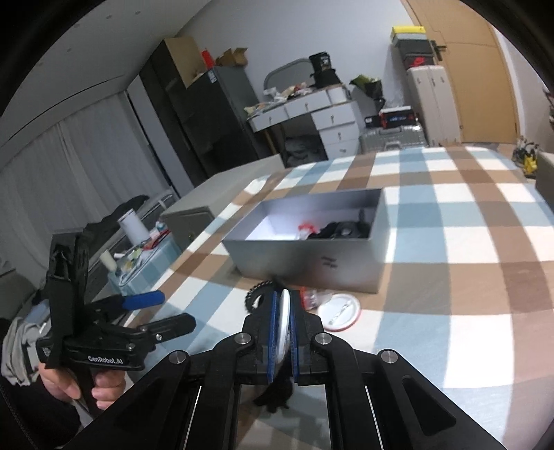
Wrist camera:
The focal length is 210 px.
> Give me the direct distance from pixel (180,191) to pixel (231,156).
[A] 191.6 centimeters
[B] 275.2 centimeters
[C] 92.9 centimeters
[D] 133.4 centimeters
[D]
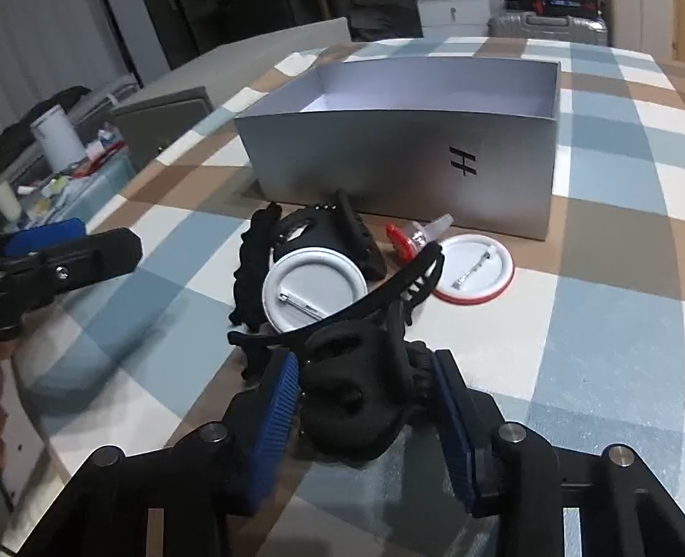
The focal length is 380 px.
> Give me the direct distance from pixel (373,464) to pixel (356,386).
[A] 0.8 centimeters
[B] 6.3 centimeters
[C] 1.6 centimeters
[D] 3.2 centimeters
[D]
